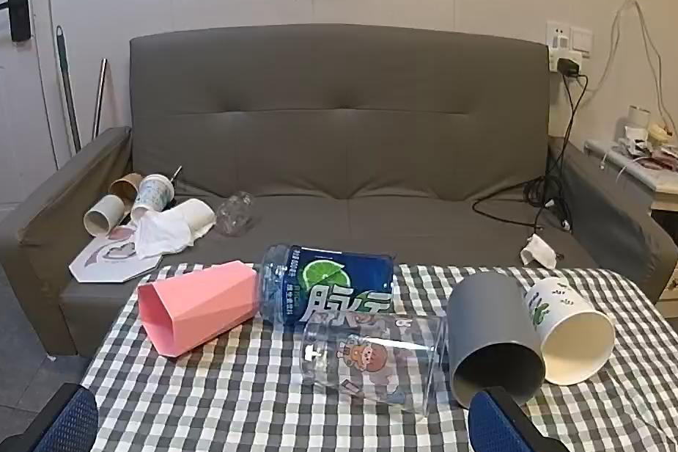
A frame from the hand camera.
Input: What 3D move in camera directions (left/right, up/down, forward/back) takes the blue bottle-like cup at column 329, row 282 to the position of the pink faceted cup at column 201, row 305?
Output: 0.099 metres left, 0.017 metres down, 0.007 metres back
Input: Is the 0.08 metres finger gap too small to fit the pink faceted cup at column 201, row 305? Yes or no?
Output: no
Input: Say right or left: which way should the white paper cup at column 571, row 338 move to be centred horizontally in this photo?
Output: left
